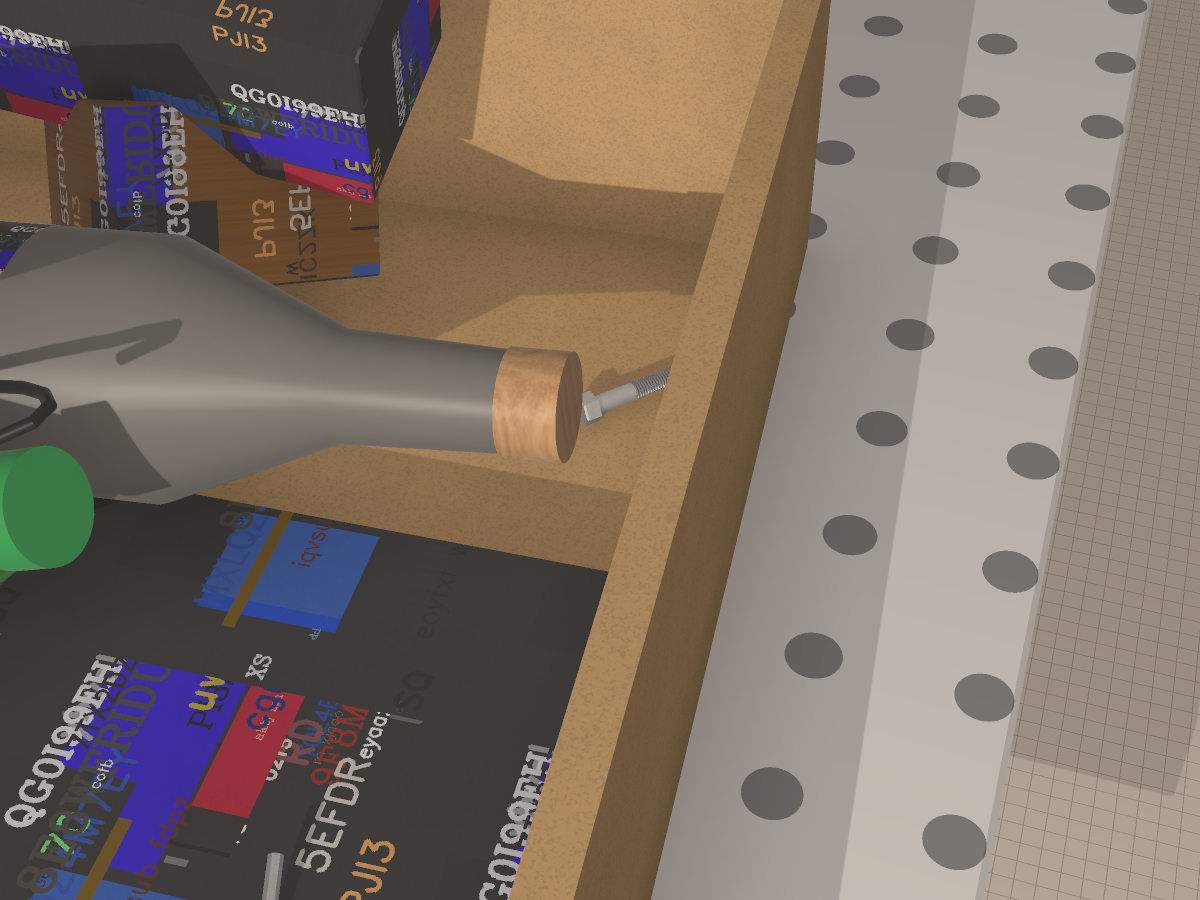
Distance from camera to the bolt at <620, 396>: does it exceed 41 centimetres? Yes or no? yes
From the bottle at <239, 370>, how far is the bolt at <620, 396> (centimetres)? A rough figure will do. Around 15 centimetres.
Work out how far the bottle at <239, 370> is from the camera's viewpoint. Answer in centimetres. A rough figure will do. About 44 centimetres from the camera.
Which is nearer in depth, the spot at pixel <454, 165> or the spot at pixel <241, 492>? The spot at pixel <241, 492> sits closer.
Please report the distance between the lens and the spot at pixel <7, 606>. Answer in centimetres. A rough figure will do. Looks like 47 centimetres.
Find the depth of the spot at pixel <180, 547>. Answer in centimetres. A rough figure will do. Looks like 49 centimetres.
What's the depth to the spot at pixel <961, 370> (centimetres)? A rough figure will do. I'd estimate 57 centimetres.
